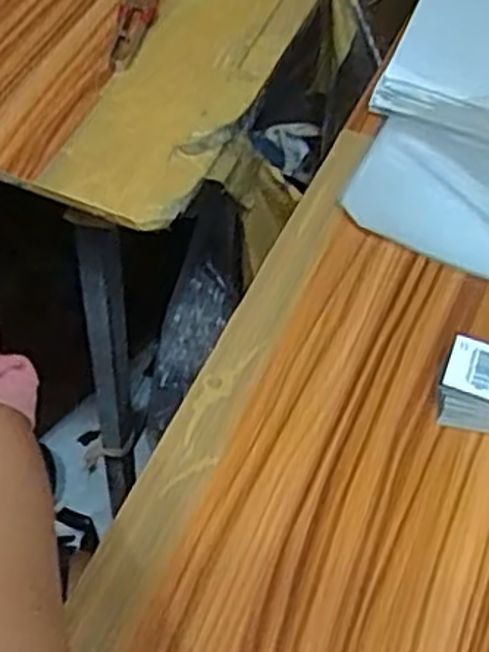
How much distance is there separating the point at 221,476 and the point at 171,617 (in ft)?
0.24

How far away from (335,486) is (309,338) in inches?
3.62

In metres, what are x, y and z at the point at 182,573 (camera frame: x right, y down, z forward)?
(-0.028, 0.111, 0.367)

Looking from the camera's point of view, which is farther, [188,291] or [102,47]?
[188,291]

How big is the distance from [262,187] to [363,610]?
1.031 ft

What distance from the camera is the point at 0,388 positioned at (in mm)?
328

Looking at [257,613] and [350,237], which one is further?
[350,237]

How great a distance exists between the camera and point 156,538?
37.4 centimetres

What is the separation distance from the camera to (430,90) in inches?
22.20

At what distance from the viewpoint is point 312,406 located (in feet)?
1.43

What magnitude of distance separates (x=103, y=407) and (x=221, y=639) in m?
0.46

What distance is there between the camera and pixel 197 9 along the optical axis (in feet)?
2.16

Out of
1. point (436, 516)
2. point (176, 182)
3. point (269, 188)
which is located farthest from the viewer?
point (269, 188)

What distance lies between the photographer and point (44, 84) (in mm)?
584

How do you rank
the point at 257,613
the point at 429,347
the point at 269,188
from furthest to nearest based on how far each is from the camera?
the point at 269,188 > the point at 429,347 > the point at 257,613

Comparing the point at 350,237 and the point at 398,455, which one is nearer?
the point at 398,455

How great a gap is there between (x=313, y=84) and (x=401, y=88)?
0.23 metres

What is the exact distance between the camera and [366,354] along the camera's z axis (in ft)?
1.50

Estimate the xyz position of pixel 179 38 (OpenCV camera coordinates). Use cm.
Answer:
(-4.9, -21.7, 63.7)

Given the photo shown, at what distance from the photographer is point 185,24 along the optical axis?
0.65m

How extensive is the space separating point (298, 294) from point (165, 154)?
136mm

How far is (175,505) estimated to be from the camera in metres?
0.39

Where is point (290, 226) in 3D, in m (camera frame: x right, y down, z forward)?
(0.028, -0.061, 0.517)
